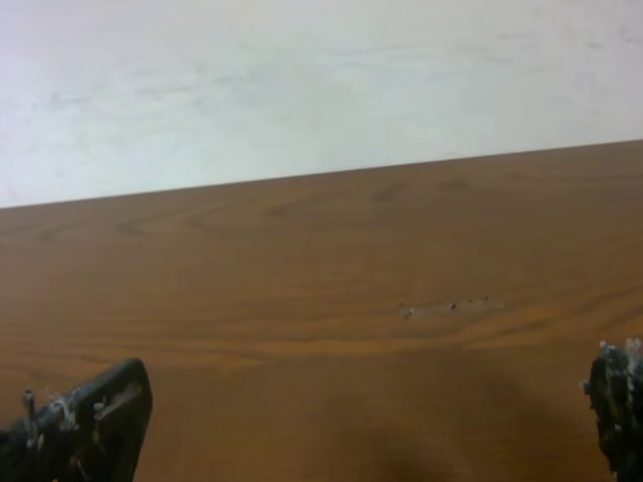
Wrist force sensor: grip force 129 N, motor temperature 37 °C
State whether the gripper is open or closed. The gripper is open, with its fingers wide apart.
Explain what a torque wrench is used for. A torque wrench is used to tighten bolts or nuts to a specific torque.
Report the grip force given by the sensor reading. 129 N
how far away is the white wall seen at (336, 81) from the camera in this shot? 0.561 m
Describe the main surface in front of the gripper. It is a brown surface with a wood grain pattern.
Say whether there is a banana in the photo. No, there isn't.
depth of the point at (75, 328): 0.414 m
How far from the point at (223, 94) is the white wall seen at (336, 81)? 0.152 m
